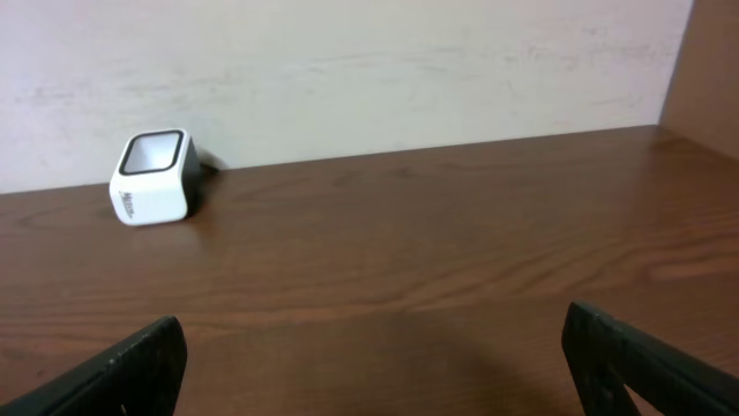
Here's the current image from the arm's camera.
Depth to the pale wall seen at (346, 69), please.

21.4 in.

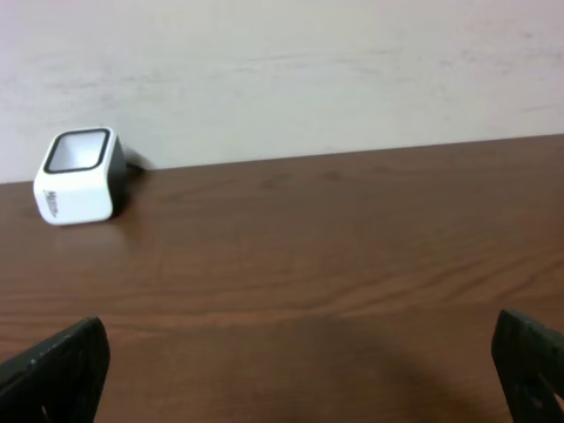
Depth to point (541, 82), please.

22.2 in.

